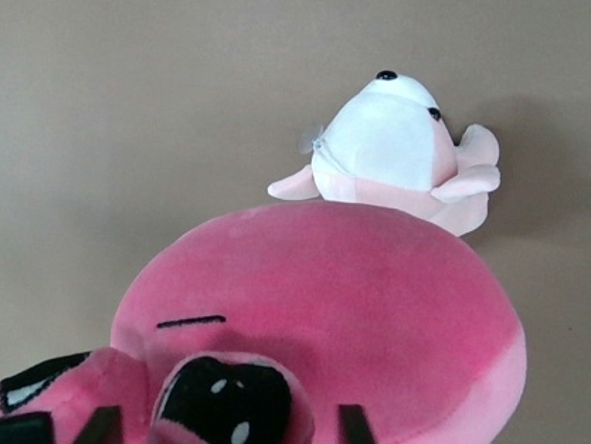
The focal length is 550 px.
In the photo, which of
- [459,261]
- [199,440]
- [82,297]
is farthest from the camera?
[82,297]

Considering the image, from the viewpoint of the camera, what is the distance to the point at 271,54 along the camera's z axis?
1.973 feet

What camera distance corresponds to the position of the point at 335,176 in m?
0.391

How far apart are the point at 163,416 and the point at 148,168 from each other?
2.035 feet

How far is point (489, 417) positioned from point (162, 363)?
121 mm

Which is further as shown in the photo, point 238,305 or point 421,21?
point 421,21

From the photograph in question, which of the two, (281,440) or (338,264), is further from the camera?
(338,264)

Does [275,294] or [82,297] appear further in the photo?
[82,297]

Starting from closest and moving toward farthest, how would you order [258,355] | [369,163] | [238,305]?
[258,355], [238,305], [369,163]

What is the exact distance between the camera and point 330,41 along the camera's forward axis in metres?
0.559

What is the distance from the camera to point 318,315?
0.196 metres

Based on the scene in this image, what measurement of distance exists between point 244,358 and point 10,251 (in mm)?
981

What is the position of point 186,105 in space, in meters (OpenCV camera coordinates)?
(-0.138, -0.146, 0.685)

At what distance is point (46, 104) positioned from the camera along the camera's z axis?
85.2 cm

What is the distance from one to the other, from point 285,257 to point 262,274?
0.45 inches

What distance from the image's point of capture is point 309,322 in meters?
0.195

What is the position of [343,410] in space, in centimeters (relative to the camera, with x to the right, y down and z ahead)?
(1.3, 5.1, 14.9)

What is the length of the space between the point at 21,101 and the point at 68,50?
160 mm

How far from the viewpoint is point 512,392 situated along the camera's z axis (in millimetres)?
206

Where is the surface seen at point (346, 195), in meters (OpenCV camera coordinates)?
(0.036, -0.019, 0.393)

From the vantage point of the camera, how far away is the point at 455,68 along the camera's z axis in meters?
0.498

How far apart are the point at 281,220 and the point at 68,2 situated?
2.323ft

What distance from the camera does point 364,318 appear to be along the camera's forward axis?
197 mm
